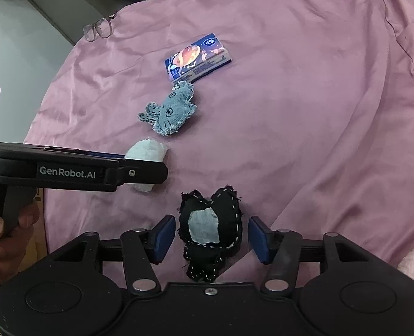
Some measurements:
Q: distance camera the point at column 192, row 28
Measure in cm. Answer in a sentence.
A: In this image, the depth of the point at column 192, row 28 is roughly 29.6 centimeters.
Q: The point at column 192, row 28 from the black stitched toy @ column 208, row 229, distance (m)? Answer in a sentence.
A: Going straight from the point at column 192, row 28 to the black stitched toy @ column 208, row 229 covers 0.301 meters.
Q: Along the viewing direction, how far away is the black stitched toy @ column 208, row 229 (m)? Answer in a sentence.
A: The black stitched toy @ column 208, row 229 is at a depth of 0.127 meters.
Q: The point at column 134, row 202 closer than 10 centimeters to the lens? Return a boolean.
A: false
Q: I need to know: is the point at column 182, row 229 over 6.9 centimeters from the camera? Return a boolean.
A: true
